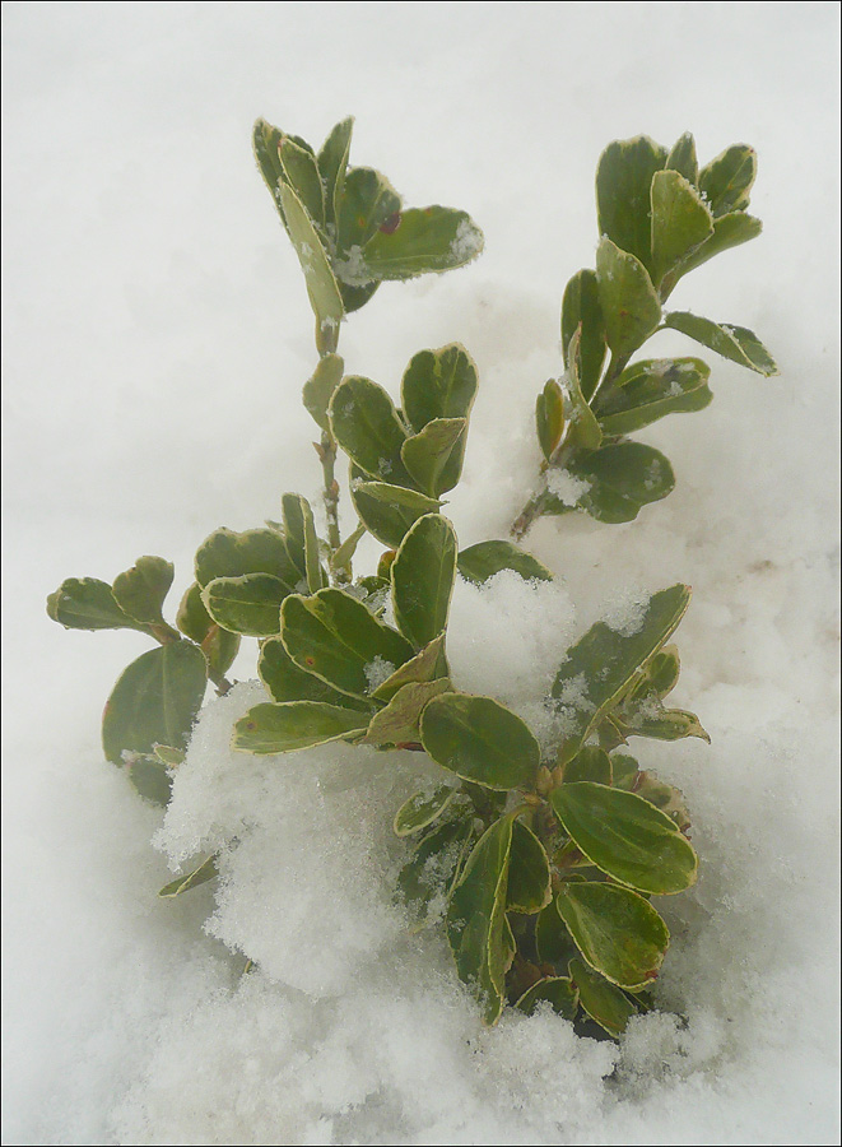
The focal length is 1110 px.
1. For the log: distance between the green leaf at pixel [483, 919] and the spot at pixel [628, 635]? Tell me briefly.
Around 6.3 cm.
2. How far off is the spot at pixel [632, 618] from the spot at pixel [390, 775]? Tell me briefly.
Close to 7.0 cm.
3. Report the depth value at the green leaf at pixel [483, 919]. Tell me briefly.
21.6 cm from the camera.
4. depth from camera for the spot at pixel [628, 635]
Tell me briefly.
The camera is 22.6 cm from the spot at pixel [628, 635].
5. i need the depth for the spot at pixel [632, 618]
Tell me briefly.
The spot at pixel [632, 618] sits about 22.9 cm away.
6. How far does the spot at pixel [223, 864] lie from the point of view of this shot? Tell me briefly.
Close to 25.3 cm.
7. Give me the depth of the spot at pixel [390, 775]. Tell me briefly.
25.9 cm.
